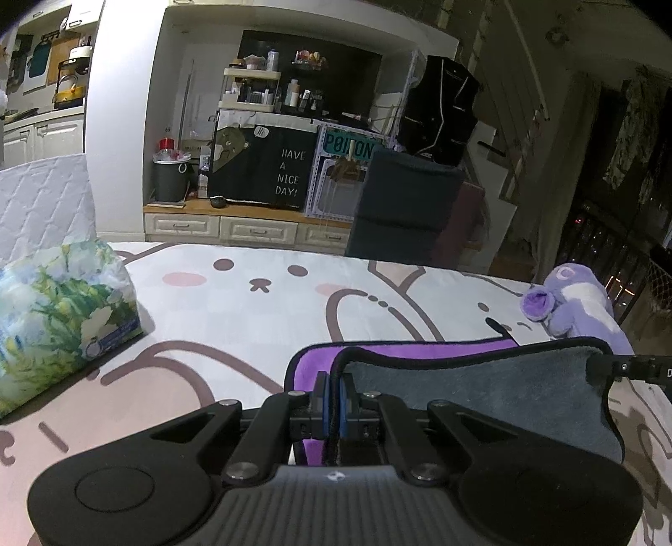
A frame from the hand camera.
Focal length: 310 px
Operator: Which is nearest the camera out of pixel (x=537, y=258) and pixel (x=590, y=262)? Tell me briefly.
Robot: Looks like pixel (x=590, y=262).
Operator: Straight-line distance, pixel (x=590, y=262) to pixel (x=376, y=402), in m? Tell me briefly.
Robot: My estimate is 3.04 m.
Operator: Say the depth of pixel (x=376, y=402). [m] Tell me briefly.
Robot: Roughly 0.10 m from the viewpoint.
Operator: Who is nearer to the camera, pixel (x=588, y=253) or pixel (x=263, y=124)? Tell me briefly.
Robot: Pixel (x=263, y=124) is in front.
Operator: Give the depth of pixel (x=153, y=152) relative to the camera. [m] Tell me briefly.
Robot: 1.51 m, roughly.
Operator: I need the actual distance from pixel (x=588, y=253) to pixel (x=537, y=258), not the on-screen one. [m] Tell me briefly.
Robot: 0.54 m
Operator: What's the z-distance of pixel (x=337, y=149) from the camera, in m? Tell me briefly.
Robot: Somewhere near 1.66 m.
